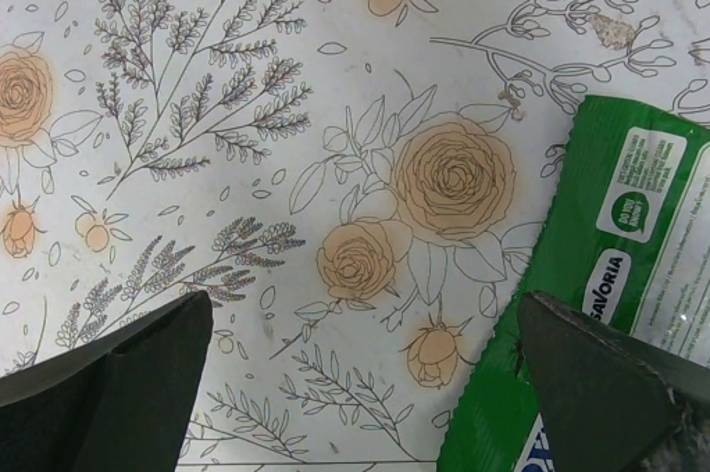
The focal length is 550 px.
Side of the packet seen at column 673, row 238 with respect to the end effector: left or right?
right

